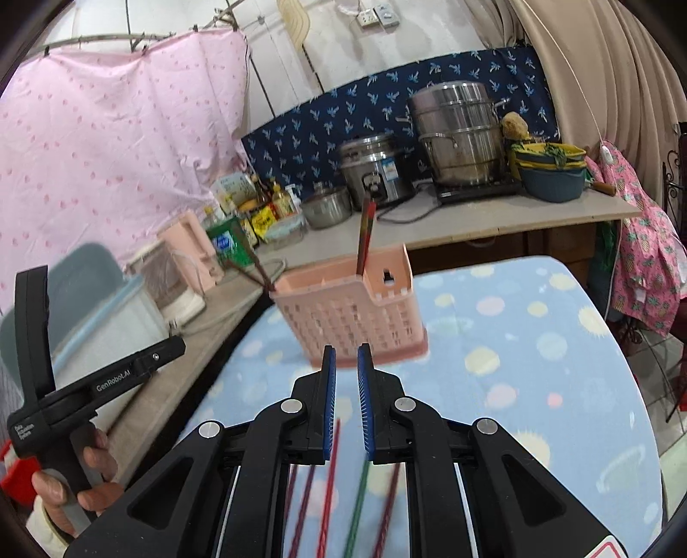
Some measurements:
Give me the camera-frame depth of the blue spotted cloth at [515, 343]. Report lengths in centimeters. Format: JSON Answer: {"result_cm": 29.9}
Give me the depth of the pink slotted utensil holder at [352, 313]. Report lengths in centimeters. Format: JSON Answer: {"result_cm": 33.0}
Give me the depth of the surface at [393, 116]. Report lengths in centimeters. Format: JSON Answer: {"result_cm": 91.3}
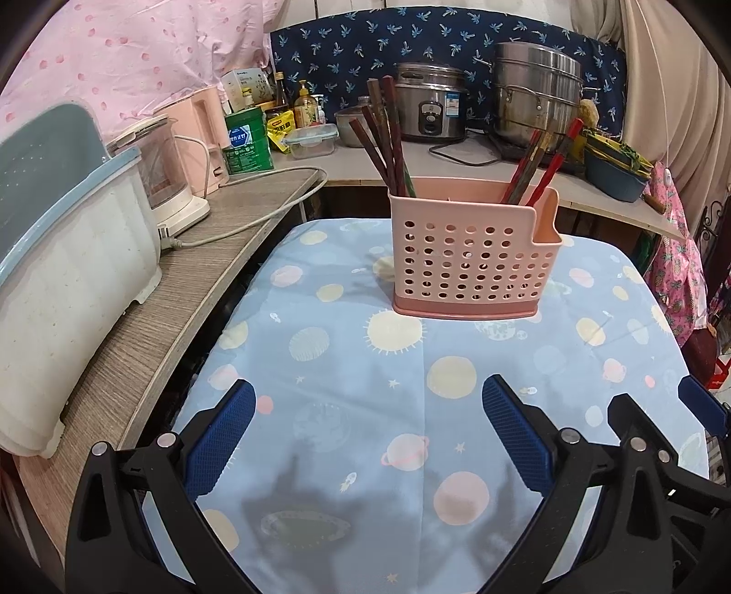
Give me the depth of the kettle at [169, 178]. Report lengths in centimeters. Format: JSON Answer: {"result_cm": 42.1}
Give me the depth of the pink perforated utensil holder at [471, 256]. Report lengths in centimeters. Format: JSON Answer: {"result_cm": 25.7}
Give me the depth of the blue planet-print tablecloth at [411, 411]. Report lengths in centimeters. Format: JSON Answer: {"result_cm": 24.0}
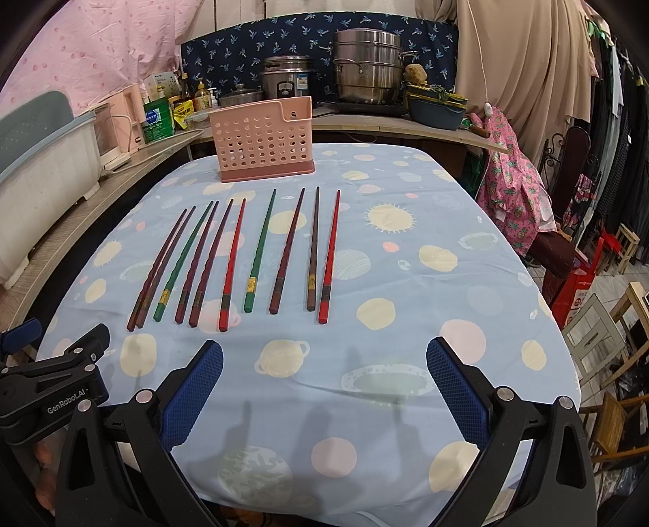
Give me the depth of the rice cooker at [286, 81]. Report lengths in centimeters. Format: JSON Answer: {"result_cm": 77.5}
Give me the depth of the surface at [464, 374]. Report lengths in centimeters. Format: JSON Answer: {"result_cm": 7.8}
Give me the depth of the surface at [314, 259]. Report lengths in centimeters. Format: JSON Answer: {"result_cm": 26.6}
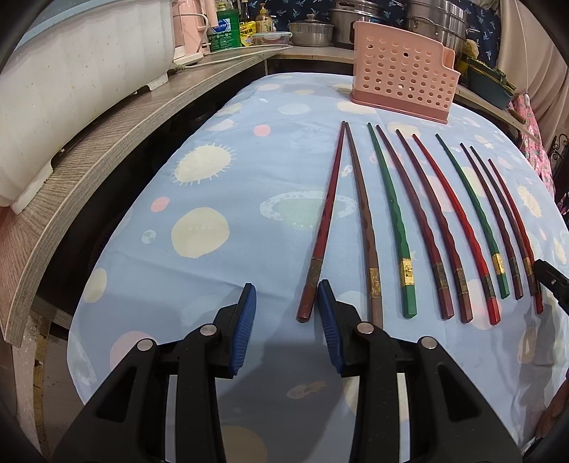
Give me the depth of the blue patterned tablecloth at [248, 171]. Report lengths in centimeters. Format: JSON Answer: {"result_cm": 19.4}
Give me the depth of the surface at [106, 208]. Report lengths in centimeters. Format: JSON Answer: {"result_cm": 39.3}
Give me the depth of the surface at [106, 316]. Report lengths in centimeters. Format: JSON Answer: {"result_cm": 11.2}
